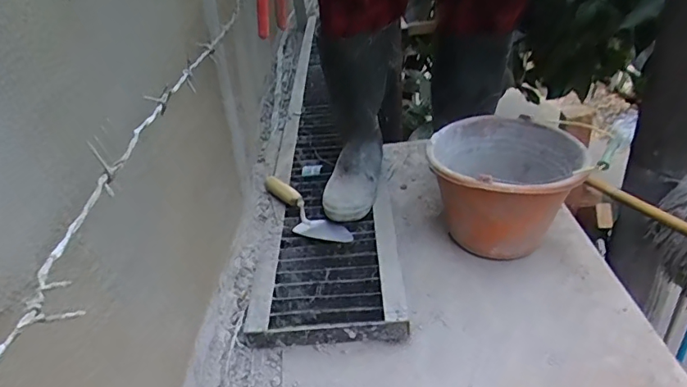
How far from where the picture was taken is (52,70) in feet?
1.202

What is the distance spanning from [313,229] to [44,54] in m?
0.704

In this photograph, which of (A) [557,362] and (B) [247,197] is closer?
(A) [557,362]

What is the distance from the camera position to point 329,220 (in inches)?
40.94

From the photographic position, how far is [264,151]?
1.322 metres

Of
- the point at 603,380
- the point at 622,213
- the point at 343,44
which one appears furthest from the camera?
the point at 622,213

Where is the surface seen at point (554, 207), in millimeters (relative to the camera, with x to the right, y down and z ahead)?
(372, 24, 881)

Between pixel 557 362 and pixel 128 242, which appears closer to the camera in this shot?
pixel 128 242

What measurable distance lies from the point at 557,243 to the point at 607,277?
0.108 metres

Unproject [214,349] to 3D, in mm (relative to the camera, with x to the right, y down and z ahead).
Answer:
(-194, 235, 753)

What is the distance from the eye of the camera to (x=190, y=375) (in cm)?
65.3

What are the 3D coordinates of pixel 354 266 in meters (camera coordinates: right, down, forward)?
(0.021, 0.137, 0.932)

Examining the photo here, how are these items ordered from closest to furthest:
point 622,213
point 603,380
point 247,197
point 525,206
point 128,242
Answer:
point 128,242 → point 603,380 → point 525,206 → point 247,197 → point 622,213

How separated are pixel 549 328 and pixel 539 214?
0.196 meters

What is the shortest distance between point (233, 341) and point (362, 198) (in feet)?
1.272

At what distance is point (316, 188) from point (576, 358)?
2.072 ft

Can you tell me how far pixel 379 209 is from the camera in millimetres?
1039

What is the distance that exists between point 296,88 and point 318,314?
1022 mm

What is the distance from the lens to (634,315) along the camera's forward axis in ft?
2.744

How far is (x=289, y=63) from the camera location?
1885 mm

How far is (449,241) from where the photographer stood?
1014 millimetres

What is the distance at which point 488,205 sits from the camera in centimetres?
87.7
